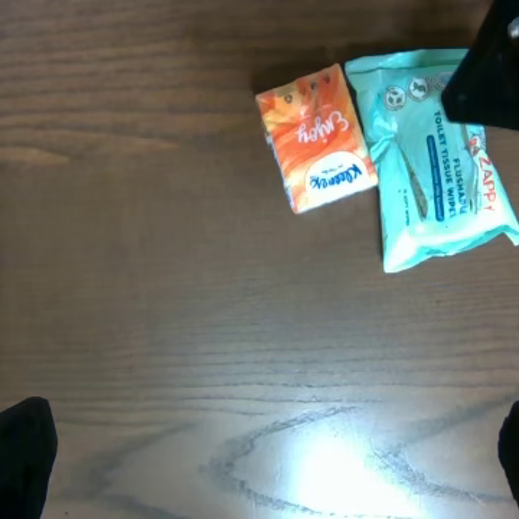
Looking at the gripper, is the orange packet off to its left or its right?
Right.
Robot, how far forward along the approach axis is the teal pack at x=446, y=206 from your fingertips?
Roughly 17.4 cm.
Would the gripper still be short of the orange packet after advancing 10 cm in the direction it points?
Yes.
Figure out if the end effector must move up or down in its own image frame to point at the orange packet.
Up.
Where is the teal pack left-right relative to the gripper fingers, and how far?
9.5 cm to the right.
